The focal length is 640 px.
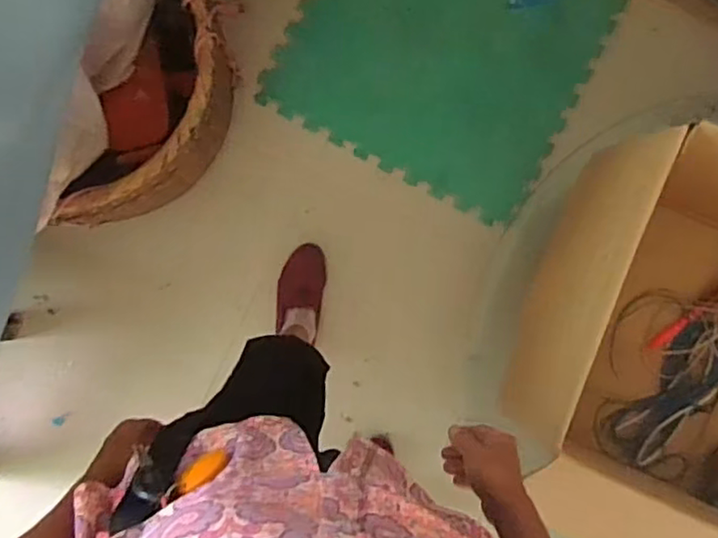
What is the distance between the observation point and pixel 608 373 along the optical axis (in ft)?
3.173

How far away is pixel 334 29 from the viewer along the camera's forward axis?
4.138 feet

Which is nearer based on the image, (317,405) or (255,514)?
(255,514)

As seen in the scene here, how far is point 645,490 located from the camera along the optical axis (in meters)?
0.961

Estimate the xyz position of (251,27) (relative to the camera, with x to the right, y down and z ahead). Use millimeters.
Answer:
(-203, -456, 1213)

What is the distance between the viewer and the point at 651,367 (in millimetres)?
973

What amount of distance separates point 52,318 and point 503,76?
1.001 metres

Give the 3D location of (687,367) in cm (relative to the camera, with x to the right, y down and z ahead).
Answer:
(50.8, 15.3, 97.0)

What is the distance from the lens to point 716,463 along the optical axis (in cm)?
95.7

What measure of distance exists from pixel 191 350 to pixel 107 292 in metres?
0.197

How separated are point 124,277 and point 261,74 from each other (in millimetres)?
478

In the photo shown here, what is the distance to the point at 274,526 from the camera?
1.027 ft

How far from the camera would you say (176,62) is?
109.1 centimetres

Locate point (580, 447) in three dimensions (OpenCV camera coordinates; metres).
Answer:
(0.333, 0.269, 0.950)

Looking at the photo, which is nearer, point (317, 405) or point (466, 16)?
point (317, 405)

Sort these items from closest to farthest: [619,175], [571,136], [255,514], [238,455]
[255,514], [238,455], [619,175], [571,136]

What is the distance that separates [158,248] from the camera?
1.283 m

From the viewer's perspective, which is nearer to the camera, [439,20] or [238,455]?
[238,455]

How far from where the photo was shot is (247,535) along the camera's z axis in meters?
0.304

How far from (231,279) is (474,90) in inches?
24.56

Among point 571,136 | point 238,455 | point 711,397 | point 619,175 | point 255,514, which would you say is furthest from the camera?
point 571,136

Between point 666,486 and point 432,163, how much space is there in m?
0.723

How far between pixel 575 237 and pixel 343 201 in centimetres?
54.1
